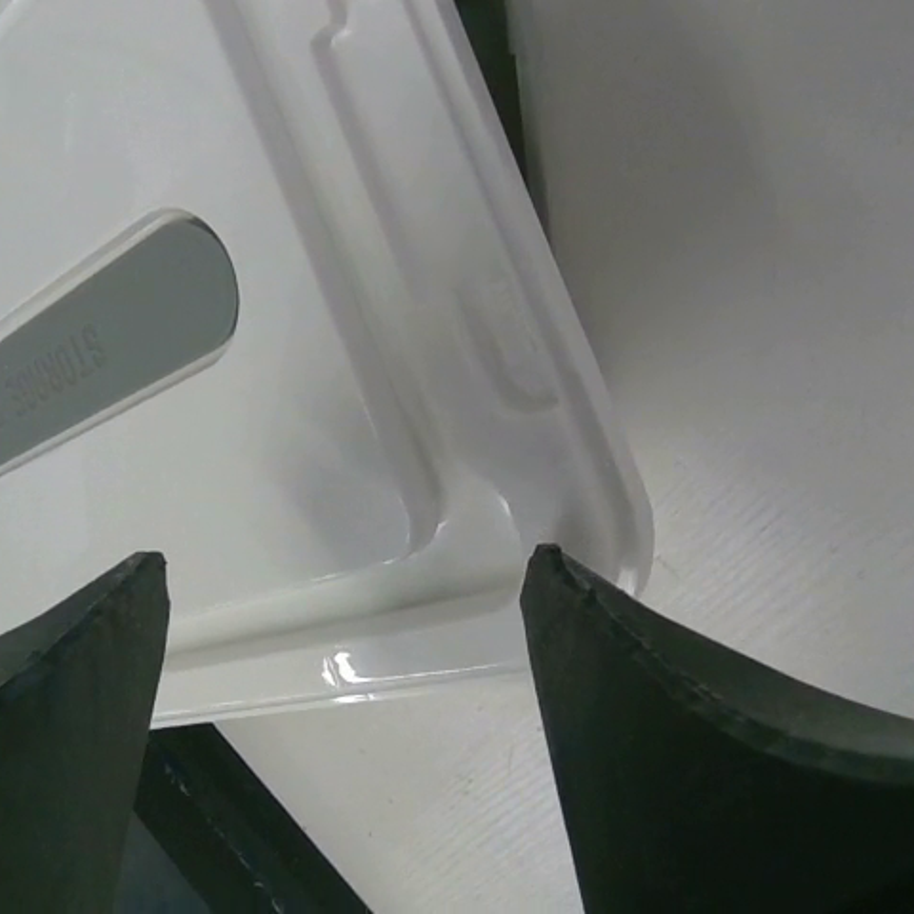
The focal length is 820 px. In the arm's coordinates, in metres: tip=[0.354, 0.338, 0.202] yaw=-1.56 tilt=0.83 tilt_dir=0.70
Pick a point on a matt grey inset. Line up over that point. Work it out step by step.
Matt grey inset: at (141, 322)
Spot straight below the gripper: (403, 520)
Gap right in the image ≈ -0.072 m
Gap up in the image ≈ 0.036 m
Image right, in the arm's axes = (cos(yaw), sin(yaw)) = (cos(-1.56), sin(-1.56)) = (0.011, -1.000)
Image up, in the arm's axes = (-sin(yaw), cos(yaw)) = (1.000, 0.011)
Move = gap right * image right + gap up * image up = -0.072 * (0.011, -1.000) + 0.036 * (1.000, 0.011) = (0.035, 0.072) m
New position = tip + move = (0.354, 0.338) + (0.035, 0.072) = (0.389, 0.410) m
Distance to move = sqrt(0.035^2 + 0.072^2) = 0.080 m
Lined up before the move (within 0.02 m)? 0.080 >= 0.02, so no
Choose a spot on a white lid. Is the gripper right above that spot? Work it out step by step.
White lid: at (349, 456)
Spot straight below the gripper: (403, 520)
Gap right in the image ≈ -0.013 m
Gap up in the image ≈ 0.011 m
Image right, in the arm's axes = (cos(yaw), sin(yaw)) = (cos(-1.56), sin(-1.56)) = (0.011, -1.000)
Image up, in the arm's axes = (-sin(yaw), cos(yaw)) = (1.000, 0.011)
Move = gap right * image right + gap up * image up = -0.013 * (0.011, -1.000) + 0.011 * (1.000, 0.011) = (0.011, 0.013) m
New position = tip + move = (0.354, 0.338) + (0.011, 0.013) = (0.365, 0.351) m
Distance to move = sqrt(0.011^2 + 0.013^2) = 0.017 m
Lined up (within 0.02 m)? 0.017 < 0.02, so yes
